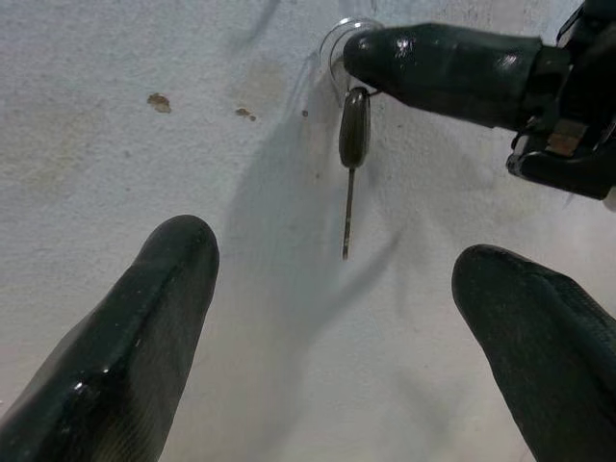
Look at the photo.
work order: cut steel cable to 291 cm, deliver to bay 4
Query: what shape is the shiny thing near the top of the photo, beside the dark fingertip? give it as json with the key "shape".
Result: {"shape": "ring"}
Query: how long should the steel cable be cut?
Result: the steel cable should be cut to 291 cm.
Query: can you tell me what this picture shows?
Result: dark gripper fingers over a pale surface with brownish stains, along with a small dark object that has a thin rod sticking out and a shiny ring near its top.
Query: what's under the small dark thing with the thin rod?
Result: a pale, stained surface
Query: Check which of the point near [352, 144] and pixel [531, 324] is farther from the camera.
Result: point near [352, 144]
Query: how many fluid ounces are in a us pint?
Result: there are 16 us fluid ounces in a us pint.
